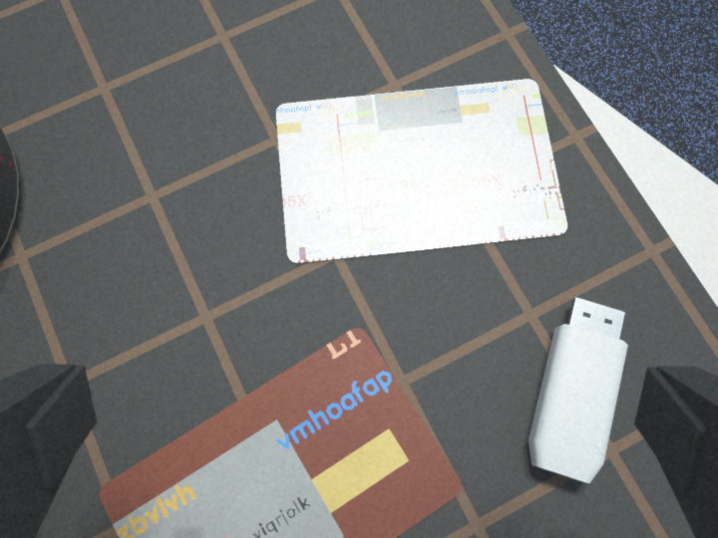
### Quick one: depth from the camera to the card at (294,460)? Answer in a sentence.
I'd estimate 15.8 centimeters.

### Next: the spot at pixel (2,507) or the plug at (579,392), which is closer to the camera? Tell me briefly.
The spot at pixel (2,507).

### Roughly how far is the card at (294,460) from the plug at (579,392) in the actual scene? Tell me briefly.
8.0 centimeters

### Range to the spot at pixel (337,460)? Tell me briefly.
Roughly 15.8 centimeters from the viewpoint.

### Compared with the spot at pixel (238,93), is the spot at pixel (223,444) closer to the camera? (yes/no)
yes

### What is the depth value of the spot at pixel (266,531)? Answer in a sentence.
That's 15.4 centimeters.

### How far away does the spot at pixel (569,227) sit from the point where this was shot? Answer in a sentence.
The camera is 17.6 centimeters from the spot at pixel (569,227).

